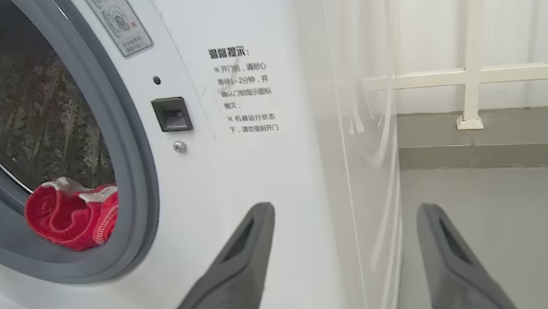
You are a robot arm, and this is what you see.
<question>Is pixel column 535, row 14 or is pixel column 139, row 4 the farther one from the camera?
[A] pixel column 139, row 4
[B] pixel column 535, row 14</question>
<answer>[B] pixel column 535, row 14</answer>
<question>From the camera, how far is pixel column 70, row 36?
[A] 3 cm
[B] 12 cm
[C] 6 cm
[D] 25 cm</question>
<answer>[D] 25 cm</answer>
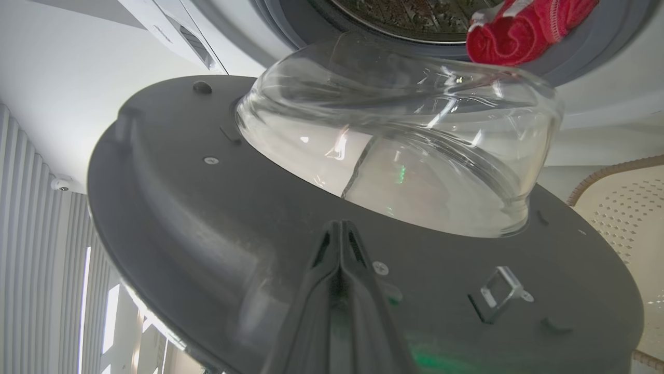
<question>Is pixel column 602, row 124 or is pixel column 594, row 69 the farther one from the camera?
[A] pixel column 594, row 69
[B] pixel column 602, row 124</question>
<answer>[B] pixel column 602, row 124</answer>
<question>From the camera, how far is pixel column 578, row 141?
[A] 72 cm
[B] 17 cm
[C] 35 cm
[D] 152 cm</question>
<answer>[C] 35 cm</answer>
